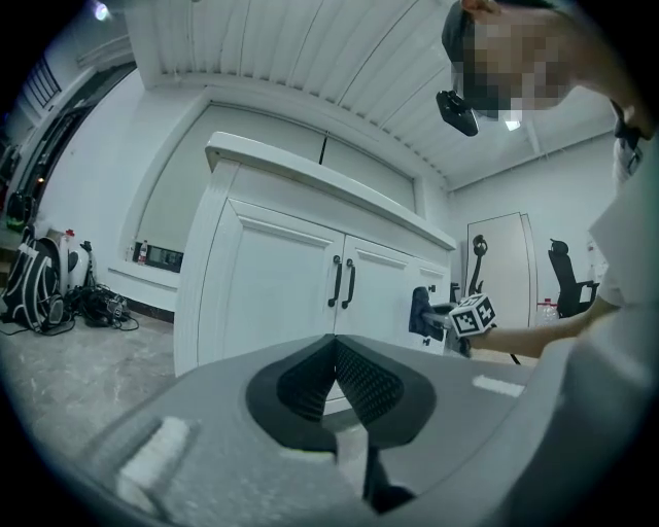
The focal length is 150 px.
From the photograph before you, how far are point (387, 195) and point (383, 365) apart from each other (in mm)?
2394

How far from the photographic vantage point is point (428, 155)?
2.166 m

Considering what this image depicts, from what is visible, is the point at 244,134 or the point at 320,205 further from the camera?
the point at 244,134

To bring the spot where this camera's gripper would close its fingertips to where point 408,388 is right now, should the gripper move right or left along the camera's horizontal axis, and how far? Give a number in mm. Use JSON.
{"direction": "right", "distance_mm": 23}

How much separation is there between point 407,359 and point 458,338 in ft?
1.191

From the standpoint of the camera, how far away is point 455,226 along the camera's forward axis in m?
2.493

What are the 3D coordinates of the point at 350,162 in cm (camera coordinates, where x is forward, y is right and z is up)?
(190.0, 26.2, 131.5)

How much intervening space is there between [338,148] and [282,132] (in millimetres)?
756

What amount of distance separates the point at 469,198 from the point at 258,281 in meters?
3.649

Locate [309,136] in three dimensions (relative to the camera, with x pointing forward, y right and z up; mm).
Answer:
(1688, -280, 1581)

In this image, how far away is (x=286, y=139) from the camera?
1554 mm

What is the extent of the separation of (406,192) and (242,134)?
2.459 metres

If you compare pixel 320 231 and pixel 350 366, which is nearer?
pixel 350 366

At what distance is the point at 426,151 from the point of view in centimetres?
209.5

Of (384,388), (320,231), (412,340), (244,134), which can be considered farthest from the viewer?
(244,134)

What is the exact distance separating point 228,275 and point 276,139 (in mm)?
1948

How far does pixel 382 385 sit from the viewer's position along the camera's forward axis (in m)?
0.062

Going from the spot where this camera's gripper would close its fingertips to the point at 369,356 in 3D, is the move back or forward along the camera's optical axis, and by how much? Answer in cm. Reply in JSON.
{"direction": "back", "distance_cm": 3.3}

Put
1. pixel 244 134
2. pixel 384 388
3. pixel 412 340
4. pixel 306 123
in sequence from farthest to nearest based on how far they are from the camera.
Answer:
pixel 306 123 > pixel 244 134 > pixel 412 340 > pixel 384 388

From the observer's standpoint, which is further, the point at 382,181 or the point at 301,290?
the point at 382,181

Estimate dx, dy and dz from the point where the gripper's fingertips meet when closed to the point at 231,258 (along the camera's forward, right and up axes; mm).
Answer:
(153, -195, 54)

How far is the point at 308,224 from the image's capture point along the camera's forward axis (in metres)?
0.344

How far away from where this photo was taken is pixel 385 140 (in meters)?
1.949

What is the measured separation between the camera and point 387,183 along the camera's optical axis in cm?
214.2

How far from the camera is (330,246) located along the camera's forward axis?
367 mm

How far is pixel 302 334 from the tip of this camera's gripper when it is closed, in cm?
24.2

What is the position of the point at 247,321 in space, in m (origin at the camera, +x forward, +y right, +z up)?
(0.267, -0.161, -0.121)
